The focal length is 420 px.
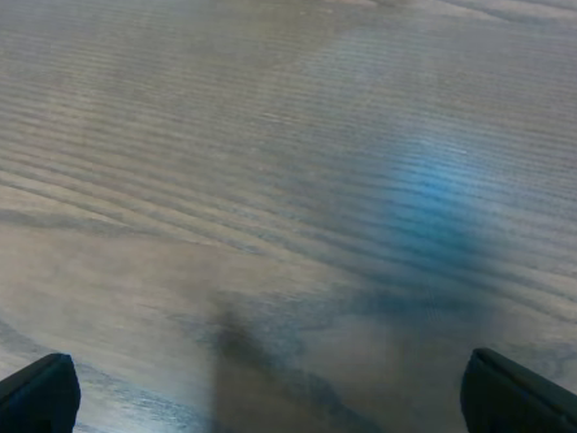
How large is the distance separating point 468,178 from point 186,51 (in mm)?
175

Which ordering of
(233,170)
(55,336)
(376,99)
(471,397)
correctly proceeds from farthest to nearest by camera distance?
1. (376,99)
2. (233,170)
3. (55,336)
4. (471,397)

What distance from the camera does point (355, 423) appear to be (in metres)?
0.16

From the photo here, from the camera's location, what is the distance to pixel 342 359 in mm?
172

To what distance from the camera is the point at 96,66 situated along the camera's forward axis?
0.25 m

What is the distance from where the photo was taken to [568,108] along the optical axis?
9.03 inches

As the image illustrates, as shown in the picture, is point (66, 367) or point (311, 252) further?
point (311, 252)

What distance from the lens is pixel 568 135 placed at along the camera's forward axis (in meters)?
0.22

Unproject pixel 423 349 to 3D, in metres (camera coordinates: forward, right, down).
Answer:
(0.174, 0.054, 0.054)

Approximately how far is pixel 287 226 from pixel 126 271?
0.08m

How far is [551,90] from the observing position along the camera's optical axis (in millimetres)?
235

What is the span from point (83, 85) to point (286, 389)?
0.667 ft

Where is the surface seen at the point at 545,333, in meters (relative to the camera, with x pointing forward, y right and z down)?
(0.176, 0.104, 0.048)

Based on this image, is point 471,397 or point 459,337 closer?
point 471,397

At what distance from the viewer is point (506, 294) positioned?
0.18 m

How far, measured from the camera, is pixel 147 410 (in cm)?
16.3

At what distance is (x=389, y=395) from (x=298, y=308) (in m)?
0.05

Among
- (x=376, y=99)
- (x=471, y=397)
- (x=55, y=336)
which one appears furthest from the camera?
(x=376, y=99)

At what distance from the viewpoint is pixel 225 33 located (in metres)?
0.26

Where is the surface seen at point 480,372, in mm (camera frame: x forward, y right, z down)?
(85, 38, 31)

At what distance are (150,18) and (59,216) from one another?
0.474ft

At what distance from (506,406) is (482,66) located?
0.22m

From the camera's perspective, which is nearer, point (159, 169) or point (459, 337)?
point (459, 337)
